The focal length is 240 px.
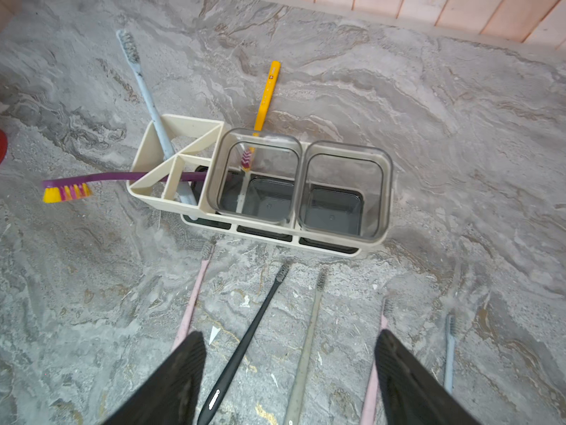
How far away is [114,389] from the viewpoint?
28.2cm

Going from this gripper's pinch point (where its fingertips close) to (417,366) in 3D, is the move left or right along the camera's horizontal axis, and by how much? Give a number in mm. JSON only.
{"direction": "right", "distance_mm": 37}

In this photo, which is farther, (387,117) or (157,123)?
(387,117)

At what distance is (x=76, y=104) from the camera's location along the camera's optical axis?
15.40 inches

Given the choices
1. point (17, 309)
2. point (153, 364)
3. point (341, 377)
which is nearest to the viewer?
point (341, 377)

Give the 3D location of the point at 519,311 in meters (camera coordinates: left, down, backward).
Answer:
(-0.272, 0.106, -0.263)

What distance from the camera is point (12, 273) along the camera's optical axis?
328 mm

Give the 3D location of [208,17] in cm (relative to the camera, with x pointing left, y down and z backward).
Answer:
(12.9, -31.7, -41.5)

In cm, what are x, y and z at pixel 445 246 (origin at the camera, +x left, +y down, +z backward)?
(-20.3, 3.9, -28.7)

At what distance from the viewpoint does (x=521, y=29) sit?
34.5 cm

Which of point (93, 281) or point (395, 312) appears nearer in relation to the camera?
point (395, 312)

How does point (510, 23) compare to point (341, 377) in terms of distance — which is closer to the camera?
point (341, 377)

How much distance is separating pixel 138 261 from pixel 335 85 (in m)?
0.36

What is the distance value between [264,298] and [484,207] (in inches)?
11.79

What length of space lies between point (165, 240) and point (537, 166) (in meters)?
0.50

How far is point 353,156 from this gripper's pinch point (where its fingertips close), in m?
0.17

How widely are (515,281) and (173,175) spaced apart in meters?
0.39

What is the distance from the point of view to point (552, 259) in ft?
0.90

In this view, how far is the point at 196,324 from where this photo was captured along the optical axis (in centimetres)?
29.1

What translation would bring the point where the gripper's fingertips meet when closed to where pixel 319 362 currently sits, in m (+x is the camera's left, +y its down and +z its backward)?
(-0.037, 0.109, -0.173)

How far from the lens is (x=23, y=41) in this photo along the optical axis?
1.434 ft

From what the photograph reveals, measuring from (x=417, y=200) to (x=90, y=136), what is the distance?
484 mm

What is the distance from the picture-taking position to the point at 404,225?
29.7 centimetres

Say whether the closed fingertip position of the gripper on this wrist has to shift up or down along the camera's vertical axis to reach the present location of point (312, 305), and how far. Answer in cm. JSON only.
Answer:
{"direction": "down", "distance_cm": 5.4}

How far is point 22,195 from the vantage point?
357 mm

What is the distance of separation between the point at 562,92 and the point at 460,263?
287 millimetres

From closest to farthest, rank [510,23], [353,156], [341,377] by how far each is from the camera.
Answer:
[353,156]
[341,377]
[510,23]
